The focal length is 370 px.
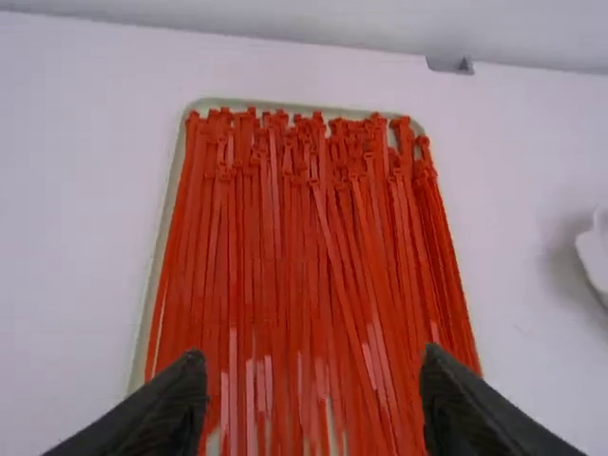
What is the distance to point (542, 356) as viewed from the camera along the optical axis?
1.025ft

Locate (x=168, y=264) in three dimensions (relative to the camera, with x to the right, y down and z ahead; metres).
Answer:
(-0.115, 0.026, 0.297)

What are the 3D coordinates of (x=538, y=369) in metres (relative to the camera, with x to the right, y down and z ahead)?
(0.188, 0.115, 0.306)

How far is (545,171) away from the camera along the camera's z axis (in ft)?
1.396

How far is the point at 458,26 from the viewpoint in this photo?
0.490 m

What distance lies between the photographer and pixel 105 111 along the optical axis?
37.1 centimetres

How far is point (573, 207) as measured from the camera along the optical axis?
403 mm

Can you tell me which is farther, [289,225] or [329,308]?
[289,225]

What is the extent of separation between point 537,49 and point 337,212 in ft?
1.401

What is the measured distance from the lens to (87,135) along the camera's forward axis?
0.353m

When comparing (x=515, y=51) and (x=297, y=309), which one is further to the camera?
(x=515, y=51)

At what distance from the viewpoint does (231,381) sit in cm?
26.1

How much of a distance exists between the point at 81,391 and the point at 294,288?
0.538ft

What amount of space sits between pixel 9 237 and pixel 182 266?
0.140 m

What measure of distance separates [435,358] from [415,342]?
223mm

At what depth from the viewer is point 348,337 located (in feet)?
0.943

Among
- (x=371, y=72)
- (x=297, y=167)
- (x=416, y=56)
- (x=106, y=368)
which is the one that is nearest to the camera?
(x=106, y=368)
